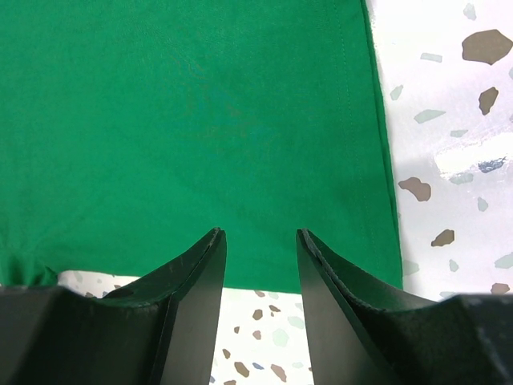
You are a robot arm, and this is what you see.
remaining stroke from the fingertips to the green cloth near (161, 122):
12 centimeters
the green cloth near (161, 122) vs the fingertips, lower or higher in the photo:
Higher
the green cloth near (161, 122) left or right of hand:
Left
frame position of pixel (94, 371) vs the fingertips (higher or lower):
Lower
